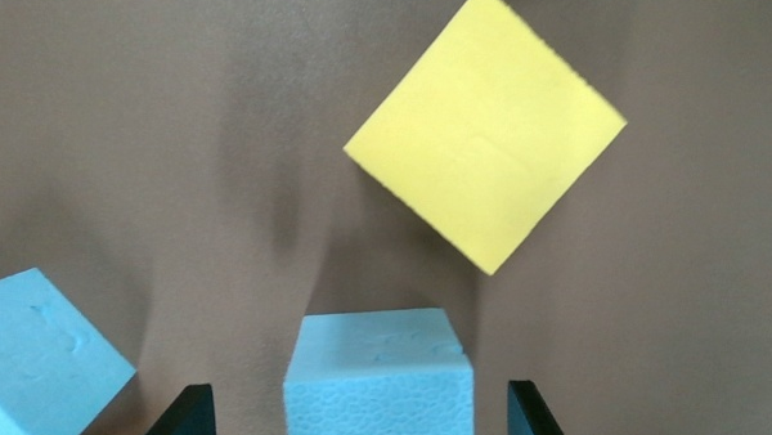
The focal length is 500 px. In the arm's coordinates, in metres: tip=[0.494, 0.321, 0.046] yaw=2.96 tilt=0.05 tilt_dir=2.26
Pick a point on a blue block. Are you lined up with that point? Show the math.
Blue block: at (381, 413)
Spot straight below the gripper: (361, 390)
Gap right in the image: about 0.006 m
Gap up in the image: about -0.001 m
Image right, in the arm's axes = (cos(yaw), sin(yaw)) = (cos(2.96), sin(2.96)) = (-0.984, 0.181)
Image up, in the arm's axes = (-sin(yaw), cos(yaw)) = (-0.181, -0.984)
Move = gap right * image right + gap up * image up = 0.006 * (-0.984, 0.181) + (-0.001) * (-0.181, -0.984) = (-0.006, 0.002) m
Goal = tip + move = (0.494, 0.321) + (-0.006, 0.002) = (0.488, 0.323) m
Distance to move = sqrt((-0.006)^2 + 0.002^2) = 0.006 m
Lined up (within 0.02 m)? 0.006 < 0.02, so yes
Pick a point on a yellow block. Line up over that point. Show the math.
Yellow block: at (487, 146)
Spot straight below the gripper: (361, 390)
Gap right in the image: about 0.039 m
Gap up in the image: about 0.079 m
Image right, in the arm's axes = (cos(yaw), sin(yaw)) = (cos(2.96), sin(2.96)) = (-0.984, 0.181)
Image up, in the arm's axes = (-sin(yaw), cos(yaw)) = (-0.181, -0.984)
Move = gap right * image right + gap up * image up = 0.039 * (-0.984, 0.181) + 0.079 * (-0.181, -0.984) = (-0.053, -0.071) m
Goal = tip + move = (0.494, 0.321) + (-0.053, -0.071) = (0.441, 0.250) m
Distance to move = sqrt((-0.053)^2 + (-0.071)^2) = 0.089 m
Lined up to begin with (within 0.02 m)? 0.089 >= 0.02, so no
